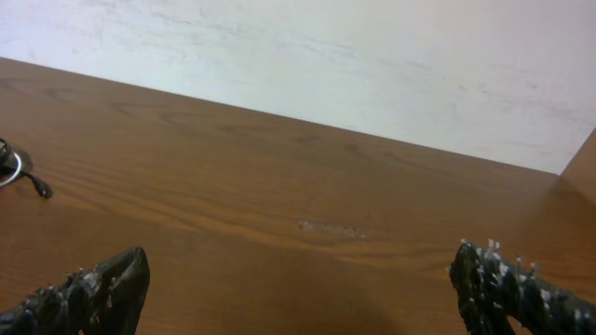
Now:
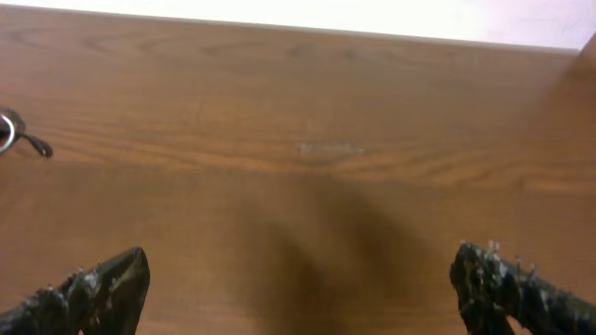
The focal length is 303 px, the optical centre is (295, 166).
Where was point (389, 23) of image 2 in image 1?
[389, 129]
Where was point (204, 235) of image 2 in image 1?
[191, 302]
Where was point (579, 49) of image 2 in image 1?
[558, 174]
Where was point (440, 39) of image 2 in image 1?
[435, 149]
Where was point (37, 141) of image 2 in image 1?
[40, 182]
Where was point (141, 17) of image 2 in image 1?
[168, 94]
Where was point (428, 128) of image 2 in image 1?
[428, 224]
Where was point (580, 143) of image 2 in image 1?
[578, 257]
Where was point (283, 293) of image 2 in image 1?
out of view
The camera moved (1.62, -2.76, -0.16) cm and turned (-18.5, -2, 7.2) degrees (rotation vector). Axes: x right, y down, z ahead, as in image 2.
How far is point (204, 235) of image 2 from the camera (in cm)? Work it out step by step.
Match in image 1: (191, 302)
Lens distortion: small
Corrected for the turn = (191, 302) rotated by (18.5, 2, -7.2) degrees = (222, 205)
Disparity in y = 205 - 235 = -30 px
Pixels from centre = 205 - 166 = 39 px
Depth = (focal length · move down - pixels from centre · move ahead) / disparity = (303 · (-2.76) - 39 · (-0.16)) / (-30) = (-836.28 - (-6.24)) / (-30) = -830.04 / (-30) = 27.7 cm
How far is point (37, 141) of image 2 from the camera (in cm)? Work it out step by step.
Match in image 1: (40, 182)
Lens distortion: small
Corrected for the turn = (40, 182) rotated by (18.5, 2, -7.2) degrees = (51, 115)
Disparity in y = 115 - 141 = -26 px
Pixels from centre = 115 - 166 = -51 px
Depth = (focal length · move down - pixels from centre · move ahead) / disparity = (303 · (-2.76) - (-51) · (-0.16)) / (-26) = (-836.28 - 8.16) / (-26) = -844.44 / (-26) = 32.5 cm
